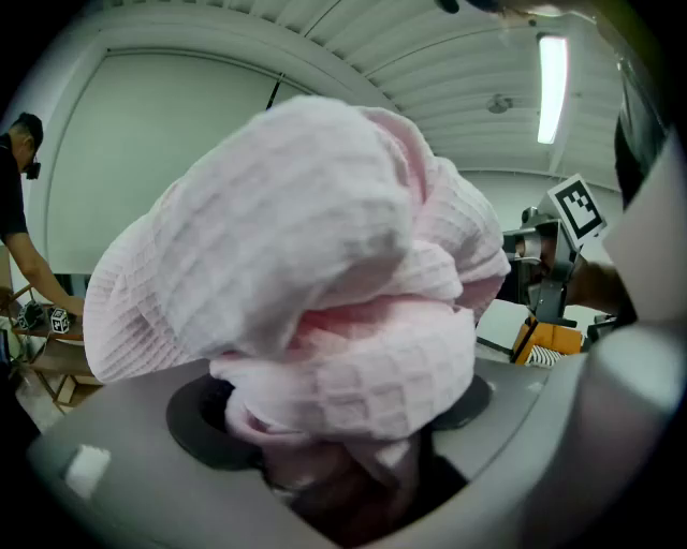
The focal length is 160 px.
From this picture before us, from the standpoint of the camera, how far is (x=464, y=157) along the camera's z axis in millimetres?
1980

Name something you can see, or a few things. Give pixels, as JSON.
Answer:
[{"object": "pink cloth", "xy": [312, 257]}]
